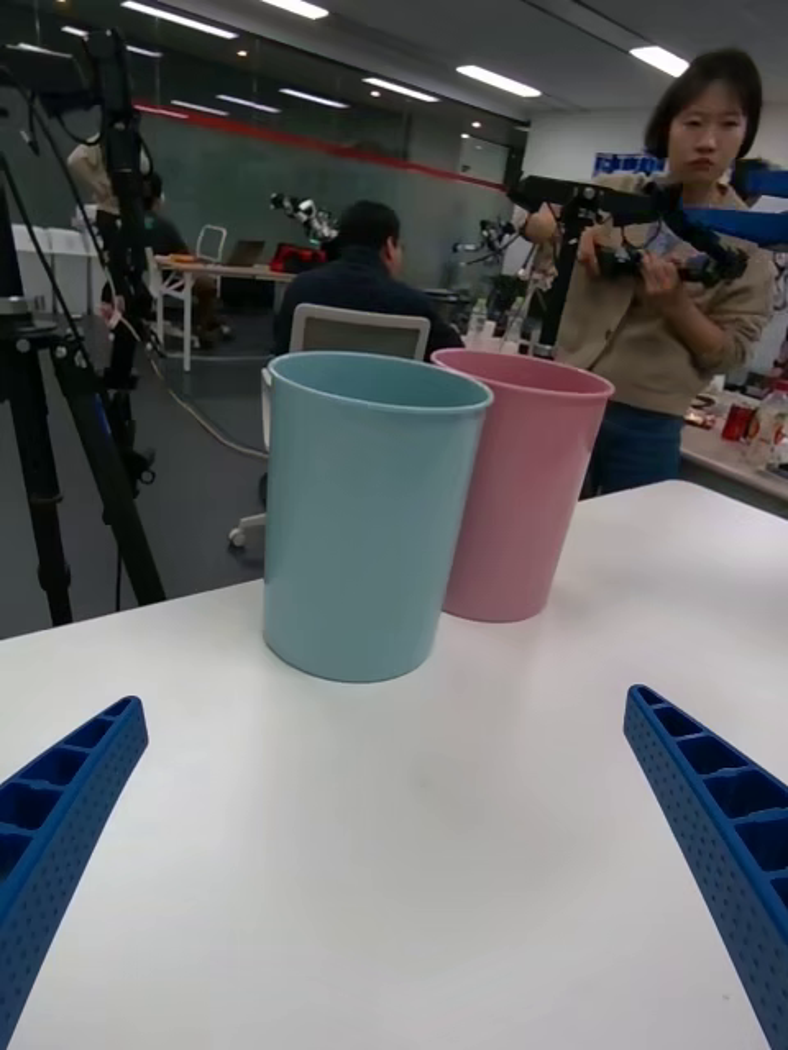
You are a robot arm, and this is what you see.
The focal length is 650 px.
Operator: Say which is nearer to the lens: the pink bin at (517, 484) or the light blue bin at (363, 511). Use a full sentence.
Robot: Of the pink bin at (517, 484) and the light blue bin at (363, 511), nearest the camera position is the light blue bin.
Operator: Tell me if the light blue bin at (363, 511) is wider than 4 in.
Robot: yep
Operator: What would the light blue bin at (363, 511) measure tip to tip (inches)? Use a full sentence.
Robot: The estimated length of the light blue bin at (363, 511) is 9.9 in.
